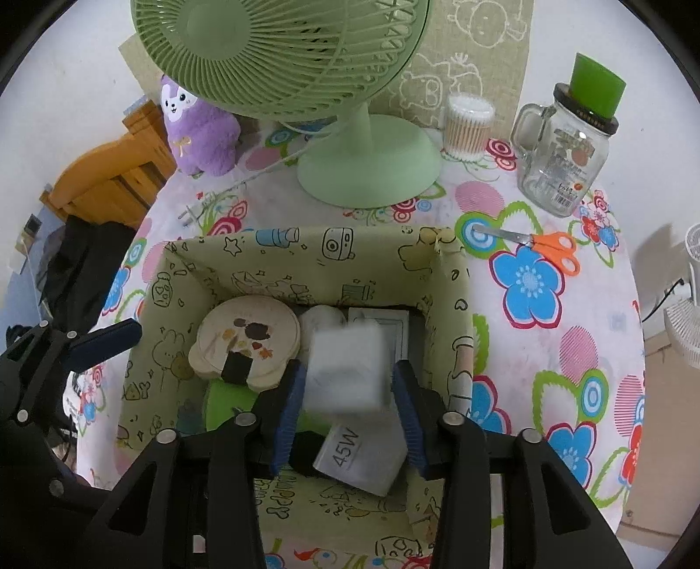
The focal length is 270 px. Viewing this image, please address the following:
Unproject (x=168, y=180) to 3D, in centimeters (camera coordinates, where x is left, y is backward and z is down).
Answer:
(31.7, -36.5, -21.0)

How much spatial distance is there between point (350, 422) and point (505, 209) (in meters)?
0.254

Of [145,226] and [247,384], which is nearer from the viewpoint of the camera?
[247,384]

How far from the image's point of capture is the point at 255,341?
16.6 centimetres

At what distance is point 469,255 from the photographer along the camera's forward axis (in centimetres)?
22.5

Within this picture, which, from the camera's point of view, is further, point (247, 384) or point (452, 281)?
point (247, 384)

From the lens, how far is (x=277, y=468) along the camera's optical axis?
0.068 m

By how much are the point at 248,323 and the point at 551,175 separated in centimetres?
30.8

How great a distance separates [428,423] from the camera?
0.076m

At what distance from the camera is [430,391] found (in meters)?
0.091

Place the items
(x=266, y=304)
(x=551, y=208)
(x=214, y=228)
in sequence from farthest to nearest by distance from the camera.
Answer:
(x=214, y=228), (x=551, y=208), (x=266, y=304)

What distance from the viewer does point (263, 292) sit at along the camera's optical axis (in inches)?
7.55

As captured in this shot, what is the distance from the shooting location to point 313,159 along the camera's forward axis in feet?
0.922

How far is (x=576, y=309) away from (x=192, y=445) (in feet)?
0.968

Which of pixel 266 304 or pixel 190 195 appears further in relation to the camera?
pixel 190 195

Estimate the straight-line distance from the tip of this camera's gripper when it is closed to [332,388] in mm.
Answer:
12

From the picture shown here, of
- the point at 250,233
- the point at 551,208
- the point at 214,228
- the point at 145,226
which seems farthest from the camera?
the point at 145,226

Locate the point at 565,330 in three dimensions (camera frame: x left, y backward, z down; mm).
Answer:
(-195, -183, 27)

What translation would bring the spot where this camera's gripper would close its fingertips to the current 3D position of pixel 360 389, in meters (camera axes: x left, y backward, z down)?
(-0.005, -0.004, 0.009)

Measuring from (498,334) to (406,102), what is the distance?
313 millimetres

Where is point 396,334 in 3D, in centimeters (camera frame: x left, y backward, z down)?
(-3.3, -18.2, 2.4)

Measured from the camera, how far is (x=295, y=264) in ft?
0.512

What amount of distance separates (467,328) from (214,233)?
0.955 ft

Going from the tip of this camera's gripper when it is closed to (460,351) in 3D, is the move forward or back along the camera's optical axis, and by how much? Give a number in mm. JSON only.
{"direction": "back", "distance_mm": 24}

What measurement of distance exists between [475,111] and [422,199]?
4.85 inches

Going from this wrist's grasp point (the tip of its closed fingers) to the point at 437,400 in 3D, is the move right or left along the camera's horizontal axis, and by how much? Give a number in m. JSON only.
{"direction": "right", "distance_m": 0.030}

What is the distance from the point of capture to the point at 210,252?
0.511ft
